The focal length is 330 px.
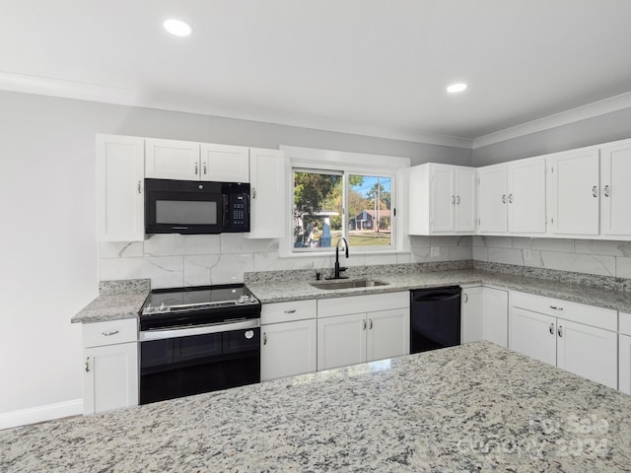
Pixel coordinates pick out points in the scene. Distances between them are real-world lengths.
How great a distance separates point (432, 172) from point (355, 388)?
2934 millimetres

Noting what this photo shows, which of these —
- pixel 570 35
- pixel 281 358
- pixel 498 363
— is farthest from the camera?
pixel 281 358

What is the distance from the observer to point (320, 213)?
3.47 m

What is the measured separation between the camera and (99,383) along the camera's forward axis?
202 centimetres

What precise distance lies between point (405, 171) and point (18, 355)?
12.6 ft

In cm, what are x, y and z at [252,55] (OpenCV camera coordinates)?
(-40, -114, 207)

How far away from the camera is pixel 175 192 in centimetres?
243

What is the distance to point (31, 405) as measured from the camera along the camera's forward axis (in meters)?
2.44

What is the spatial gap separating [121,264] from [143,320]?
0.81m

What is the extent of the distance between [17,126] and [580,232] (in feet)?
14.6

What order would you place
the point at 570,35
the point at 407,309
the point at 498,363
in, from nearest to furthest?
1. the point at 498,363
2. the point at 570,35
3. the point at 407,309

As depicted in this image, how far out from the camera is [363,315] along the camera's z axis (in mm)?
2785

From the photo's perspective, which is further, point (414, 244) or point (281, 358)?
point (414, 244)

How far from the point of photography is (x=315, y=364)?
2607 millimetres

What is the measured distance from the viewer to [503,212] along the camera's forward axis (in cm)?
338

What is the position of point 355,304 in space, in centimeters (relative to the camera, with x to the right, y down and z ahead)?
(34, 58, 276)

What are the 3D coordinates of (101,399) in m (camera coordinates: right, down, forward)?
(-1.33, 1.01, 2.03)

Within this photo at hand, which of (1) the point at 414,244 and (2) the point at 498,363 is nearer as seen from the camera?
(2) the point at 498,363

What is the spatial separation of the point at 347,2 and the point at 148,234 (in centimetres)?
203

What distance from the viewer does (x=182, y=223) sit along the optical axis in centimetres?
245

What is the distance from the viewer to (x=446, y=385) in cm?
101

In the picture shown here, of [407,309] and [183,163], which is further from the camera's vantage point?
[407,309]

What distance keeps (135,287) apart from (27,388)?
1.01 metres
